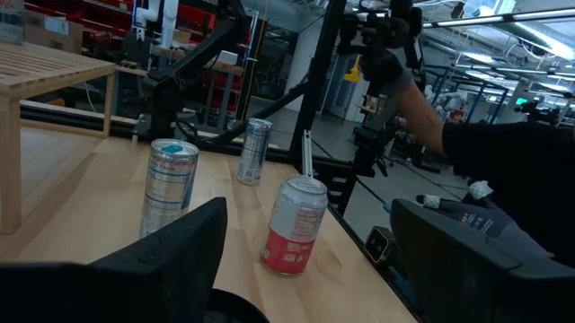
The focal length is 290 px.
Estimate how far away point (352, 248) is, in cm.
49.1
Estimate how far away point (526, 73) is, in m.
4.37
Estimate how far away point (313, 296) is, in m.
0.36
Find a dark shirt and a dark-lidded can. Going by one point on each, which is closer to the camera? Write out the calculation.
Dark shirt: at (514, 155), depth ≈ 52.9 cm
Dark-lidded can: at (258, 131), depth ≈ 59.9 cm
Depths: 52.9 < 59.9
Closer: dark shirt
